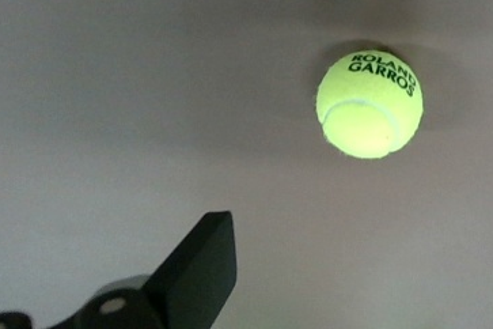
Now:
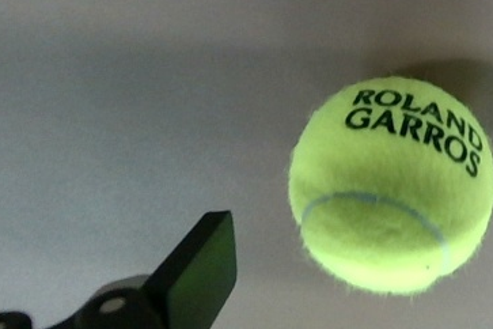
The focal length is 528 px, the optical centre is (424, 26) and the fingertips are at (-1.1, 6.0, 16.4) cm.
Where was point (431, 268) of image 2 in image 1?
[389, 139]
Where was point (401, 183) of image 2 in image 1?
[376, 96]
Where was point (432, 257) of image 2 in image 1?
[390, 132]
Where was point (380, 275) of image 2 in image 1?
[362, 143]
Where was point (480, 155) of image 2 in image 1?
[414, 87]
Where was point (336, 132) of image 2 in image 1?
[344, 72]
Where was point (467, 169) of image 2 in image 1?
[407, 92]
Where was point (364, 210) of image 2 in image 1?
[357, 108]
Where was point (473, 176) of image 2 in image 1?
[410, 96]
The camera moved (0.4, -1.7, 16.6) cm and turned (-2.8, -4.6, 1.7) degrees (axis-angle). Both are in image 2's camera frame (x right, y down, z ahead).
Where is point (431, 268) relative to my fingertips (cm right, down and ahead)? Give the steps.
Same point in image 1: (389, 139)
Lens distortion: small
Without the rotation = (389, 139) rotated by (2.8, 4.6, -1.7) degrees = (435, 112)
Disparity in y = 112 - 268 = -156 px
Pixels from centre = 112 - 26 = 86 px
Depth = (focal length * move down - pixels from centre * move ahead) / disparity = (528 * (-1.7) - 86 * 16.6) / (-156) = (-897.6 - 1427.6) / (-156) = -2325.2 / (-156) = 14.9 cm
Right of the camera = (x - centre x) * depth / focal length = (431 - 424) * 14.9 / 528 = 0.2 cm
Down from the camera = (y - centre y) * depth / focal length = (268 - 26) * 14.9 / 528 = 6.8 cm
Offset = (right, down, depth) - fingertips = (0.2, 6.8, 14.9) - (-1.1, 6.0, 16.4) = (1.3, 0.8, -1.5) cm
Would closing now pinch that exact spot? yes
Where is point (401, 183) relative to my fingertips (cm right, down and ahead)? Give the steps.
Same point in image 1: (376, 96)
Lens distortion: small
Without the rotation = (376, 96) rotated by (2.8, 4.6, -1.7) degrees = (420, 70)
Disparity in y = 70 - 183 = -113 px
Pixels from centre = 70 - 26 = 44 px
Depth = (focal length * move down - pixels from centre * move ahead) / disparity = (528 * (-1.7) - 44 * 16.6) / (-113) = (-897.6 - 730.4) / (-113) = -1628 / (-113) = 14.4 cm
Right of the camera = (x - centre x) * depth / focal length = (401 - 424) * 14.4 / 528 = -0.6 cm
Down from the camera = (y - centre y) * depth / focal length = (183 - 26) * 14.4 / 528 = 4.3 cm
Offset = (right, down, depth) - fingertips = (-0.6, 4.3, 14.4) - (-1.1, 6.0, 16.4) = (0.5, -1.7, -2.0) cm
Would closing now pinch that exact spot? no
